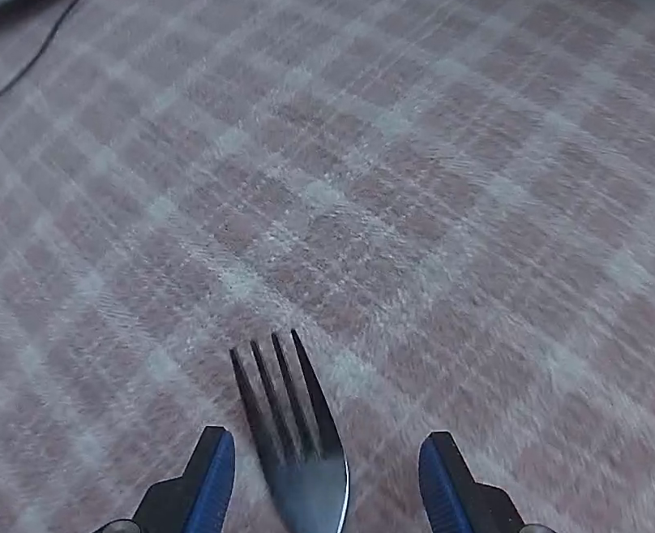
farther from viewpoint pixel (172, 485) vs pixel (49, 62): pixel (49, 62)
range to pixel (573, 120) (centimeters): 16.5
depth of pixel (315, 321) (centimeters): 15.1
